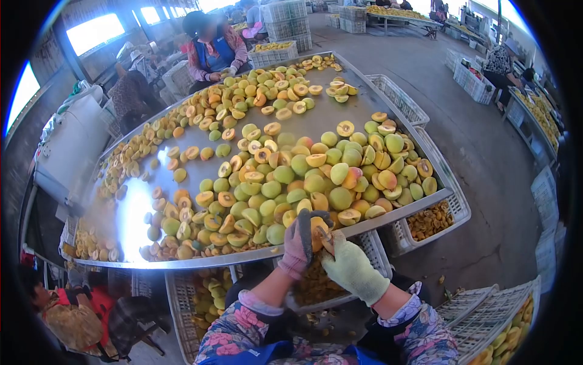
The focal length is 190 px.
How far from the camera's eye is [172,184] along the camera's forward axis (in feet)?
2.42

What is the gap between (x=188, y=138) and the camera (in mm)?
882

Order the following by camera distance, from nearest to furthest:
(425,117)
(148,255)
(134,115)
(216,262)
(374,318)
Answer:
1. (374,318)
2. (216,262)
3. (148,255)
4. (425,117)
5. (134,115)

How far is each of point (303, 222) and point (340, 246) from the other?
82 mm

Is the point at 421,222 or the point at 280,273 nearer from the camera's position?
the point at 280,273

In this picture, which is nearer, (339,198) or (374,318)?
(374,318)

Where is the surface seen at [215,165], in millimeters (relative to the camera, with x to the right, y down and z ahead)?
(-285, -63, 698)

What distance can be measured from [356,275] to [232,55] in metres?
1.39

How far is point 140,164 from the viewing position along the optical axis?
2.742 feet

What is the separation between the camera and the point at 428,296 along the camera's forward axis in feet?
1.81

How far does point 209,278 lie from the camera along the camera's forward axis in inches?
28.95

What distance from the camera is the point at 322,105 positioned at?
2.436 feet

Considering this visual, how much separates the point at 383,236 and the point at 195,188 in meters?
0.82

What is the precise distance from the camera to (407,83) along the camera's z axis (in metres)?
1.41

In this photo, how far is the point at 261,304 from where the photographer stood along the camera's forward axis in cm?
29.4

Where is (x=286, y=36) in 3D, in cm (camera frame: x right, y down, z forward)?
(-0.8, -188.0, 189.0)

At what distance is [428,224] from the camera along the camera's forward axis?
59.9 cm

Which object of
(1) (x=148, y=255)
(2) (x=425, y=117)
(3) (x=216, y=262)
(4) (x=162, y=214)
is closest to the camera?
(3) (x=216, y=262)

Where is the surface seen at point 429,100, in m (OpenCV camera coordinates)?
(1.308, -0.742, 1.220)

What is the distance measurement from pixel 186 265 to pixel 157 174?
572 mm

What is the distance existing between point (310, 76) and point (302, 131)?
45.3 cm

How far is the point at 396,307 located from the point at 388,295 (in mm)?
37

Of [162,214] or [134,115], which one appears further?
[134,115]
